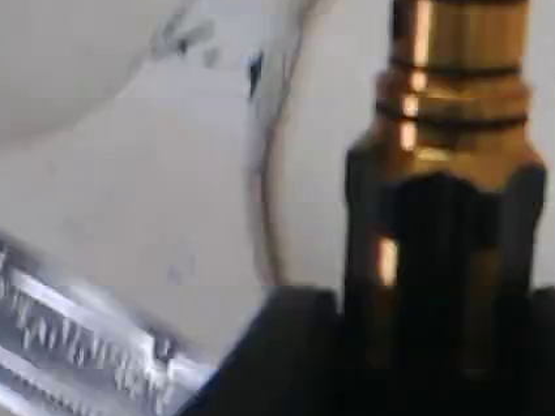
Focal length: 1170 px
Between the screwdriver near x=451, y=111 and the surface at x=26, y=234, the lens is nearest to the screwdriver near x=451, y=111.
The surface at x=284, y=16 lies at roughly 24.0 cm from the camera.
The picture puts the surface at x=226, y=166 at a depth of 24.0 cm.
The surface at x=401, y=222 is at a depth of 10.0 cm.
